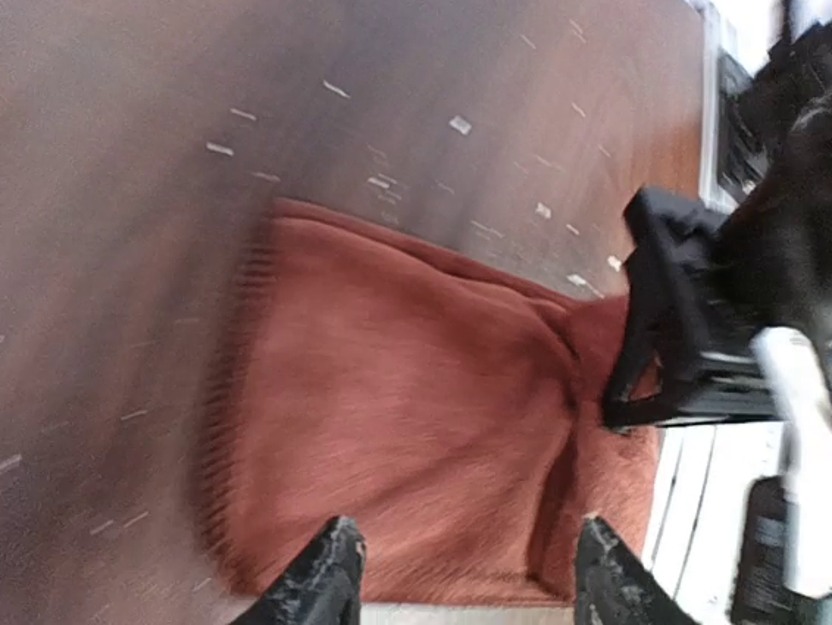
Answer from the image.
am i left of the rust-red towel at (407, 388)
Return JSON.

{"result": false}

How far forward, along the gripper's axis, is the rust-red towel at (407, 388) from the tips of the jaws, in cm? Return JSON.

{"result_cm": 9.9}

